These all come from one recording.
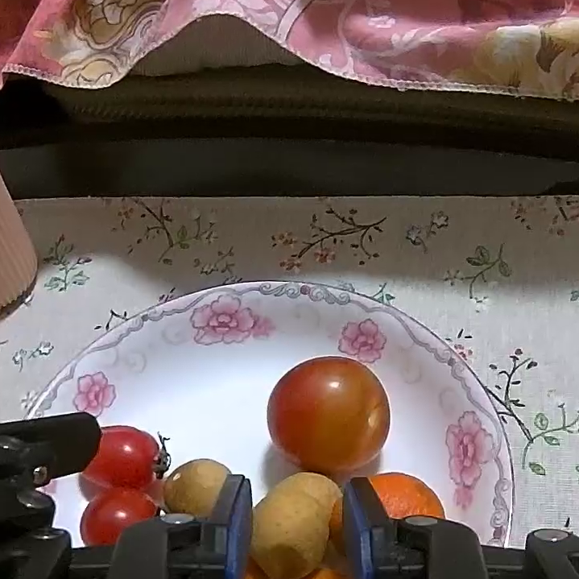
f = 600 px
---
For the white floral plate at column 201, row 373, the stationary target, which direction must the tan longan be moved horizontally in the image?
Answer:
left
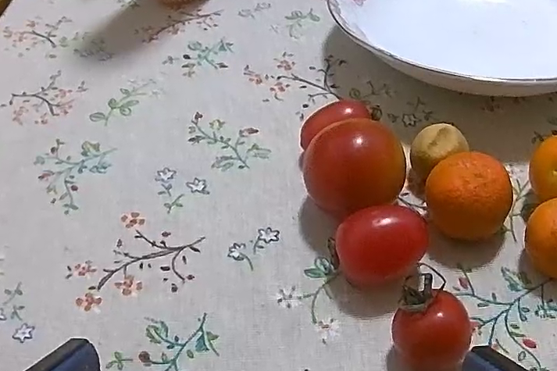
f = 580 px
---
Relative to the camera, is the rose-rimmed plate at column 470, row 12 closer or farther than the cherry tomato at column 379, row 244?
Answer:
farther
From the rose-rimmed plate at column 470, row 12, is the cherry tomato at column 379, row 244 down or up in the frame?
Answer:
down
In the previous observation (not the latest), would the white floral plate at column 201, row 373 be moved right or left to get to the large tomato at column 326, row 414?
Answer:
right
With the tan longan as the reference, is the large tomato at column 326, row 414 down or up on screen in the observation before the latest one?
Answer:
up
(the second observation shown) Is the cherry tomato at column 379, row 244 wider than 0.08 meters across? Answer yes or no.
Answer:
no
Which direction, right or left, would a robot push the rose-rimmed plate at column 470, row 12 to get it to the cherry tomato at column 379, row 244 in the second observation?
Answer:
left
